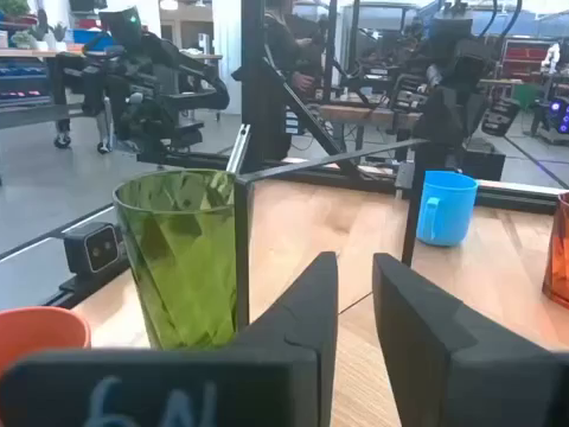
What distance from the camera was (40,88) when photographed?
11.815 ft

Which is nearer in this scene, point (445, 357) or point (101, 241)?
point (445, 357)

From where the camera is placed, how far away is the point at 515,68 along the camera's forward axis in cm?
480.0

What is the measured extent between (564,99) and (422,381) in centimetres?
595.6

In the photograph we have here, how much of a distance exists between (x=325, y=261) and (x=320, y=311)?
0.098ft

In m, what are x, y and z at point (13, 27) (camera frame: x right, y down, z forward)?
(-2.136, -1.470, 3.194)

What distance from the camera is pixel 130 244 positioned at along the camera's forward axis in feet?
0.802

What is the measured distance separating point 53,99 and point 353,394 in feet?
13.733

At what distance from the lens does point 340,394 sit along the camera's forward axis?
0.953 ft

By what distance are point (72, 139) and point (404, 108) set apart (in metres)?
4.669

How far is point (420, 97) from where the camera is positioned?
22.70 inches

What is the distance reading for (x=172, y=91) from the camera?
0.851 metres

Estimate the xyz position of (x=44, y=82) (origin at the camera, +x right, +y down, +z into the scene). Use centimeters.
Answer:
(-215.3, -118.1, 361.7)

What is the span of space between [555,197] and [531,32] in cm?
520.7

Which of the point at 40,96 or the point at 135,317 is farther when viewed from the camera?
the point at 40,96

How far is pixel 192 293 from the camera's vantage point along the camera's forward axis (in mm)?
258

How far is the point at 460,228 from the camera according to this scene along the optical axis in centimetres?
52.4

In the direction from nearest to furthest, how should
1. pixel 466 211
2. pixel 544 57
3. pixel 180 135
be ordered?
pixel 466 211
pixel 180 135
pixel 544 57

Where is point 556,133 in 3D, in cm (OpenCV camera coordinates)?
(359.8, -105.8, 485.0)

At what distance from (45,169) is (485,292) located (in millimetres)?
3809

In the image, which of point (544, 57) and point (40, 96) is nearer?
point (40, 96)

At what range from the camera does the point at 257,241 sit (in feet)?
1.788

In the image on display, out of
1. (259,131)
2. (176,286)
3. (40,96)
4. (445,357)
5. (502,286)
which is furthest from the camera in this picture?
(40,96)
